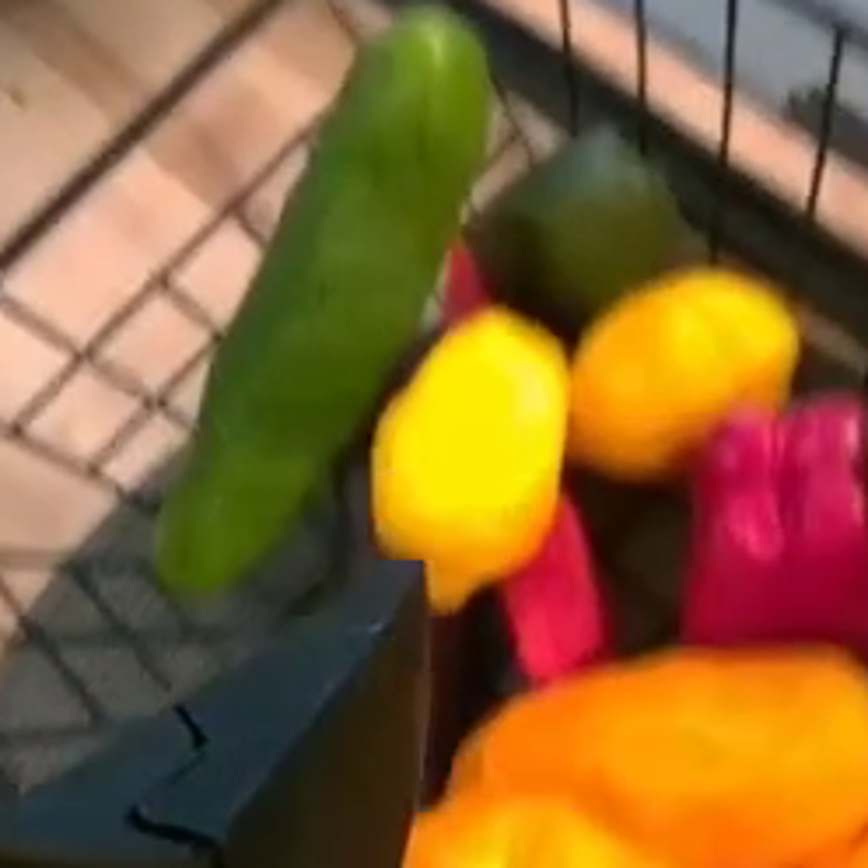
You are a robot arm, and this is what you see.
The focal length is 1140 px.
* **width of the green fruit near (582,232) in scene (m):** 0.054
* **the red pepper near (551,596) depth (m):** 0.298
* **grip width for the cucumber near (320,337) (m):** 0.041
